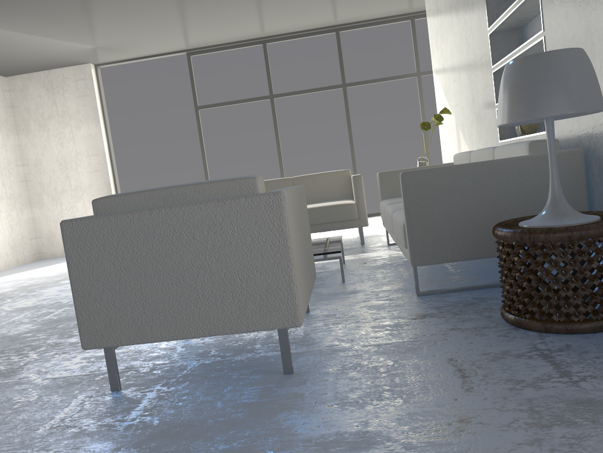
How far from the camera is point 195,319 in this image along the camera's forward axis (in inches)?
66.6

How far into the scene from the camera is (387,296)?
8.34 ft

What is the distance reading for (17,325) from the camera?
9.99 feet

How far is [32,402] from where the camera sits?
1.76 metres

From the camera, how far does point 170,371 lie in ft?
6.18

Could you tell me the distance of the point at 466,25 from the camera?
4.09 m

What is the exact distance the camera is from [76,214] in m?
7.11

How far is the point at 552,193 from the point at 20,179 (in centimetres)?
699

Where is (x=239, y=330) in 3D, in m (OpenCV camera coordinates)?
(-0.20, 0.33, 1.68)

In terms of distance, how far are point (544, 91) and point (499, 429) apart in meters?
1.09

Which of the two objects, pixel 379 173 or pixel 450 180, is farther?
pixel 379 173

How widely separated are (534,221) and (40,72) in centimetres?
696

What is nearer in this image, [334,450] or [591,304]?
[334,450]

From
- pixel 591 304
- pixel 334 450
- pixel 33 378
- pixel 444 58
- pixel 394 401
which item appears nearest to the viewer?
pixel 334 450

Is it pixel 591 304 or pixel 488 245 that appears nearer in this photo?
pixel 591 304

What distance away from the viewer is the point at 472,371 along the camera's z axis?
152 cm

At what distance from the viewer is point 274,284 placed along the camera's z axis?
5.44 ft

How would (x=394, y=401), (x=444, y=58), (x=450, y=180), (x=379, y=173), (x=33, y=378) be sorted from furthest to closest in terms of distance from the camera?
1. (x=444, y=58)
2. (x=379, y=173)
3. (x=450, y=180)
4. (x=33, y=378)
5. (x=394, y=401)

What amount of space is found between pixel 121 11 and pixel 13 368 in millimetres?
4088

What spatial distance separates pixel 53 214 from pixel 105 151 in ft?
3.73

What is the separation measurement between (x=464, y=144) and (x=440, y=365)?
11.2 feet

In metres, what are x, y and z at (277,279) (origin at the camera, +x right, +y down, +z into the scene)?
(-0.08, 0.17, 1.66)

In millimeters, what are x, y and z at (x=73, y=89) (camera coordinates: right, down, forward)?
(-3029, -1818, 6933)
